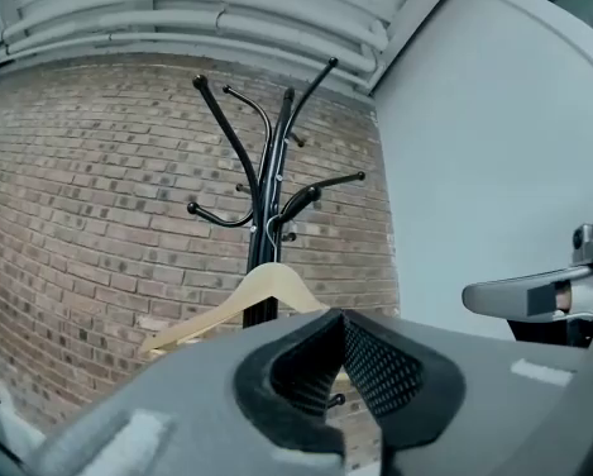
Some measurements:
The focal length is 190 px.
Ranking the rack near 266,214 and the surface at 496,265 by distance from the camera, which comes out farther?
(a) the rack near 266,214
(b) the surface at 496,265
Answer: (b) the surface at 496,265
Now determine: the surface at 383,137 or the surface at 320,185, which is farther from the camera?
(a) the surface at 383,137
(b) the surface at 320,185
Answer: (a) the surface at 383,137
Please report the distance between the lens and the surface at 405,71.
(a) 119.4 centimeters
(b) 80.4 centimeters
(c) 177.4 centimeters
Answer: (b) 80.4 centimeters
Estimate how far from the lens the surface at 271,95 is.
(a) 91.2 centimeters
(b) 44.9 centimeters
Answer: (a) 91.2 centimeters
